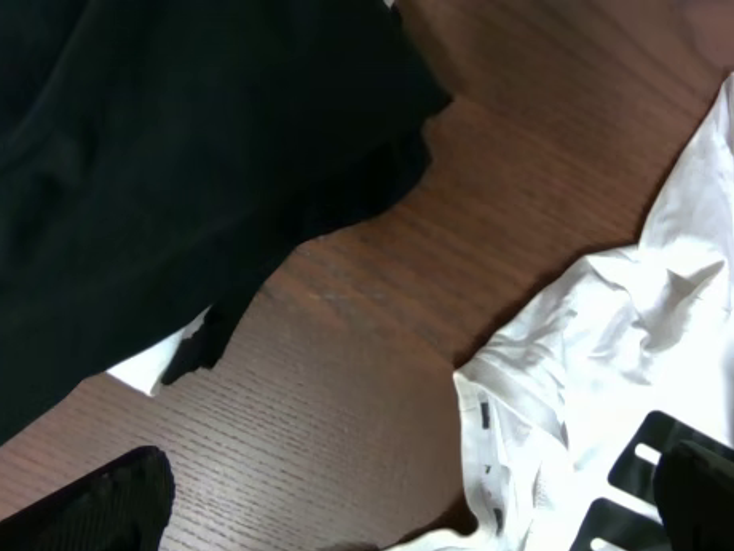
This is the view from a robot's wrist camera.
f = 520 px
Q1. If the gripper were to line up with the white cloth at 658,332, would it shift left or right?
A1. right

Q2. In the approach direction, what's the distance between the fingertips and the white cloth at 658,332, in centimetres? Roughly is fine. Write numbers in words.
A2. eighteen centimetres

